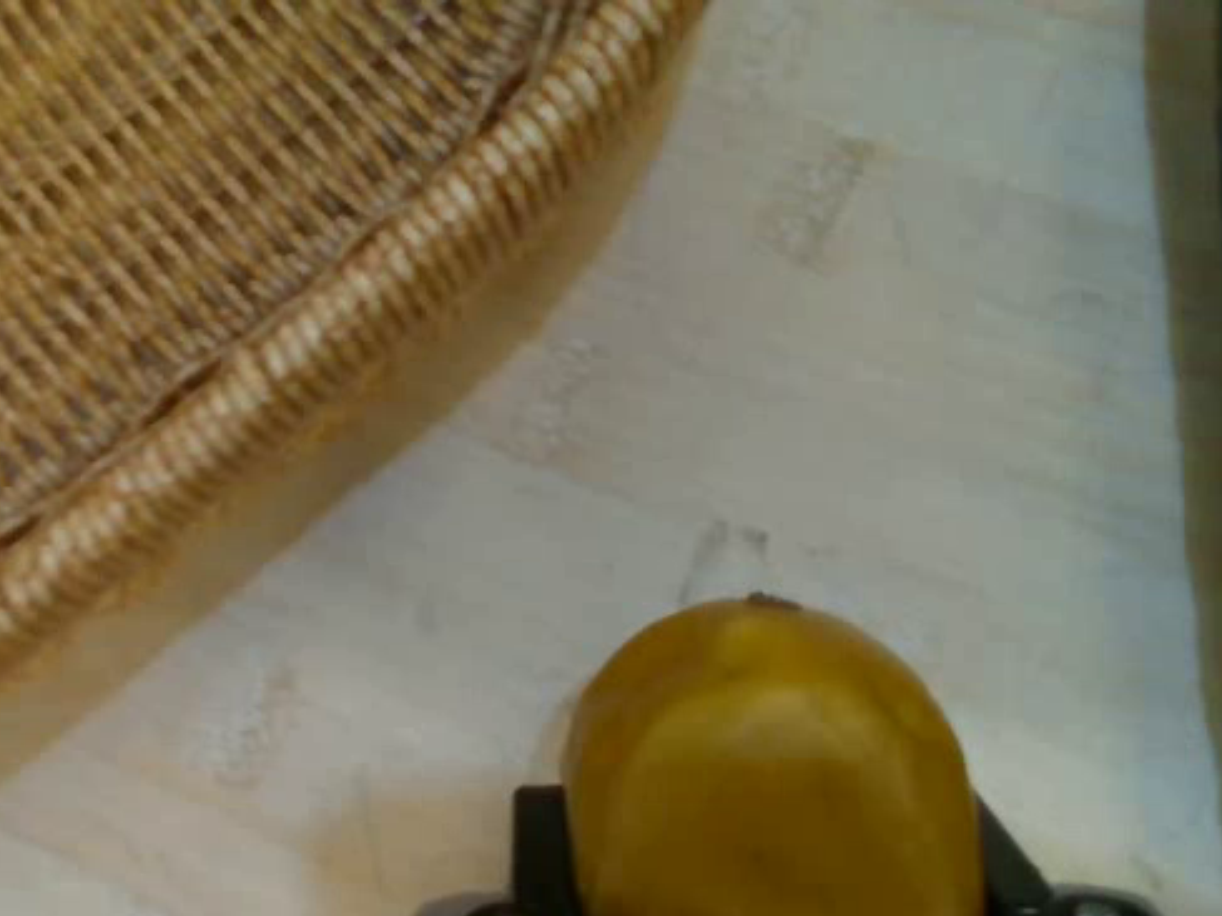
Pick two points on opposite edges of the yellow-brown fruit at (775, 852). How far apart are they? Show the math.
Actual size ≈ 3.9 cm
Endpoints: (577, 863), (976, 842)
Apparent size = √((976 - 577)² + (863 - 842)²) = 400 px
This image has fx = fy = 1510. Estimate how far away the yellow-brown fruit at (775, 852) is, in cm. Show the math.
Distance from the camera = focal length · actual size / apparent size = 1510 · 3.9 / 400 = 14.7 cm
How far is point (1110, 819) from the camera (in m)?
0.229
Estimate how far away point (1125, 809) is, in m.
0.229
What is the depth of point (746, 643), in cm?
15.9
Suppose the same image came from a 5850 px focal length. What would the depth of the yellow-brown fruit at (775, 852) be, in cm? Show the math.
Distance from the camera = focal length · actual size / apparent size = 5850 · 3.9 / 400 = 57.0 cm
